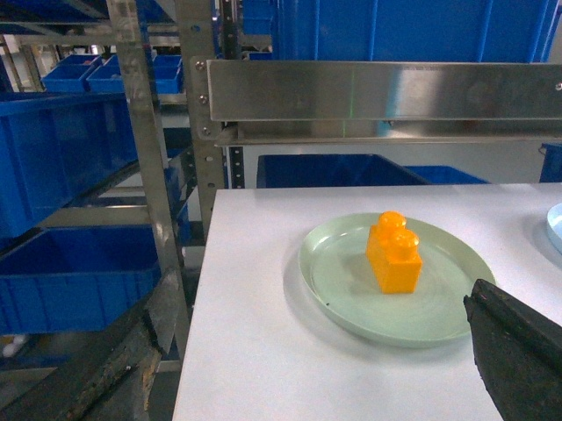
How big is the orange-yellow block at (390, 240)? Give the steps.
True size ≈ 7.5 cm
Endpoints: (386, 212), (399, 292)
Apparent size = sqrt((399 - 386)^2 + (292 - 212)^2) = 81 px
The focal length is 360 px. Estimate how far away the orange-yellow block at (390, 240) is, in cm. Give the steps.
Distance = focal length * true size / apparent size = 360 * 7.5 / 81 = 33.3 cm
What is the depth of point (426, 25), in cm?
40.5
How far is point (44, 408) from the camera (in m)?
0.06
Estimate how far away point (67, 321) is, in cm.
86.2
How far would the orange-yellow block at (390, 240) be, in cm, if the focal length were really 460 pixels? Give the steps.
Distance = focal length * true size / apparent size = 460 * 7.5 / 81 = 42.6 cm
